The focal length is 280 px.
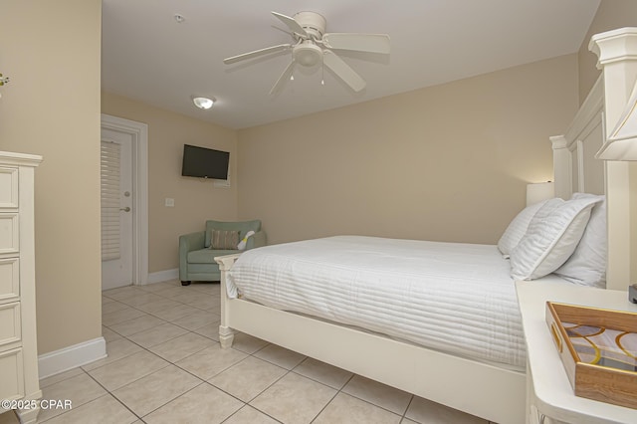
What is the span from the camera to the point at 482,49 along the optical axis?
2.49 m

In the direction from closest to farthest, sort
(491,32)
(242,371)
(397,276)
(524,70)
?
(397,276)
(242,371)
(491,32)
(524,70)

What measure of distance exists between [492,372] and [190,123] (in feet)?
15.1

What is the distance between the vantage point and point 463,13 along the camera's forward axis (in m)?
2.03

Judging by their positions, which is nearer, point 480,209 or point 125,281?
point 480,209

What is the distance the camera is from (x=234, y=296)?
202 cm

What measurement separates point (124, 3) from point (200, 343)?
2.49m

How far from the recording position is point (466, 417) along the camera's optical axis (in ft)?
4.58

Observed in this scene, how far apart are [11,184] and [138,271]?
115 inches

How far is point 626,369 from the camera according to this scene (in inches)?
18.7

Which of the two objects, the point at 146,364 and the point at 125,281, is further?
the point at 125,281

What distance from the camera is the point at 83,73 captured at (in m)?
1.85

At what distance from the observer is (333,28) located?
2.19 meters

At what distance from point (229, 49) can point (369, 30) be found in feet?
4.03

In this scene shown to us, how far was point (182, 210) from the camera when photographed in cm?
428

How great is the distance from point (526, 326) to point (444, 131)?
2903 millimetres

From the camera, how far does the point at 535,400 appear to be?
0.44 metres

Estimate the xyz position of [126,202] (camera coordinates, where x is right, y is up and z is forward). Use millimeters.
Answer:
(-2547, 126, 3773)

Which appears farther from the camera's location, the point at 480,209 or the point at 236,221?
the point at 236,221

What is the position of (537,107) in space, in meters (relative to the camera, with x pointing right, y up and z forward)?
(2.09, 0.99, 2.70)

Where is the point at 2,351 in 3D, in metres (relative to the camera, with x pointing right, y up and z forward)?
(-1.36, -0.60, 1.22)

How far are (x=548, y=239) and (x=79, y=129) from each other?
2.66 m

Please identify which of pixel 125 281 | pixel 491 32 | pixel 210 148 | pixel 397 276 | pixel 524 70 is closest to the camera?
pixel 397 276
